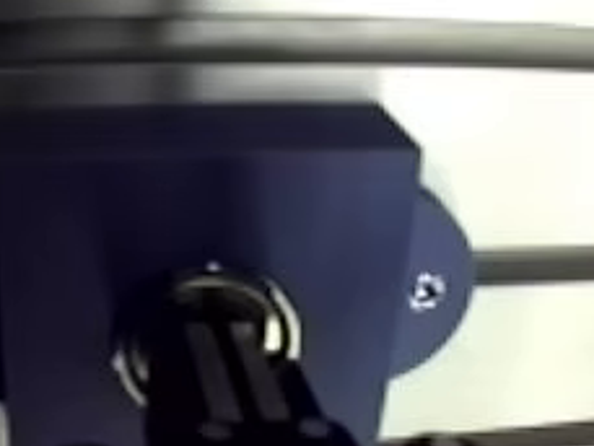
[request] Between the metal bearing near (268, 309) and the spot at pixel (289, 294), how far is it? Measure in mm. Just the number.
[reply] 6
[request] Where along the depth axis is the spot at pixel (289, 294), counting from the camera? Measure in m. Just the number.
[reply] 0.179
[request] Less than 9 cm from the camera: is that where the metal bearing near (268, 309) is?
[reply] No.
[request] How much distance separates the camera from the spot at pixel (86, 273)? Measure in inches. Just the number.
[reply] 6.6
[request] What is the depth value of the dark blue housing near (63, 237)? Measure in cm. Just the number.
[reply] 16.5
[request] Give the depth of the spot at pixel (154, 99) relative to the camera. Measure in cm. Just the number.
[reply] 18.4
